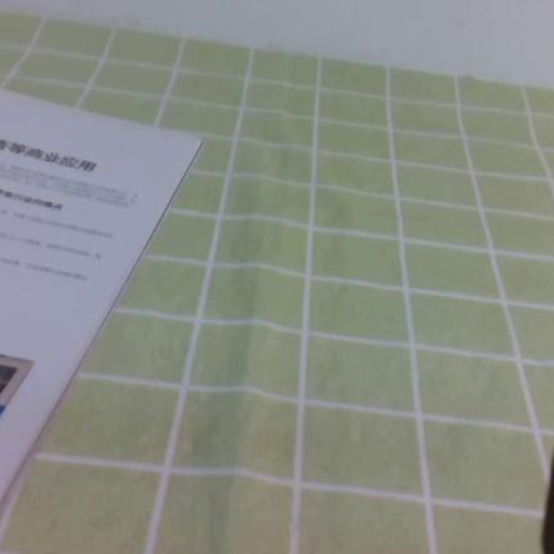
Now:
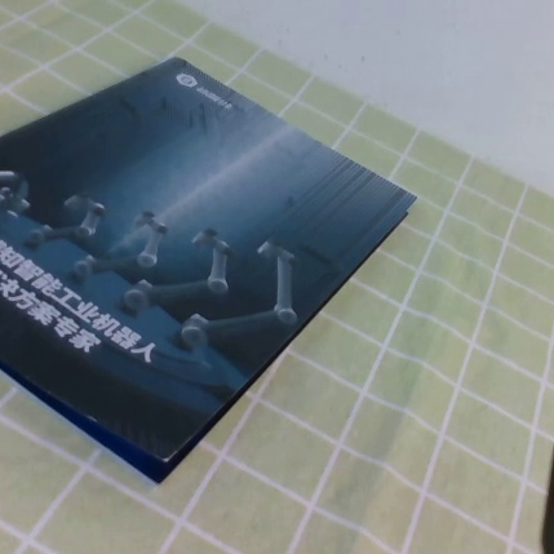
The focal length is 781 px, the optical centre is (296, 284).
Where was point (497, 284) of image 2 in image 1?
[320, 161]
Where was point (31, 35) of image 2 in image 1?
out of view
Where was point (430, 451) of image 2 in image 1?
[297, 354]
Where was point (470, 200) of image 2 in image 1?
[264, 90]
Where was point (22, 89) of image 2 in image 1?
out of view
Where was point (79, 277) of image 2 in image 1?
out of view
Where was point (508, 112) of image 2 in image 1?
out of view
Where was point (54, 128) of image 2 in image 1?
out of view
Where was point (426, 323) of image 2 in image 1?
[252, 224]
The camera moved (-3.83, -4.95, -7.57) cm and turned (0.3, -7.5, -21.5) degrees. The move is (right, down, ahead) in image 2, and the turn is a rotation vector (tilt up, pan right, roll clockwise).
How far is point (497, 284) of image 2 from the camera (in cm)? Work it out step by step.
Same point in image 1: (320, 161)
Lens distortion: small
With the camera's turn undone = (320, 161) rotated by (-0.3, 7.5, 21.5) degrees = (465, 200)
Shift in y = 200 - 284 = -84 px
Pixels from centre = 200 - 284 = -84 px
Depth = (focal length * move down - pixels from centre * move ahead) / shift = (781 * (-4.95) - (-84) * (-7.57)) / (-84) = (-3865.95 - 635.88) / (-84) = -4501.83 / (-84) = 53.6 cm
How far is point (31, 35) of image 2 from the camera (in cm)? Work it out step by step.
Same point in image 1: out of view, so can't triangulate
Estimated depth ~ 54.4 cm
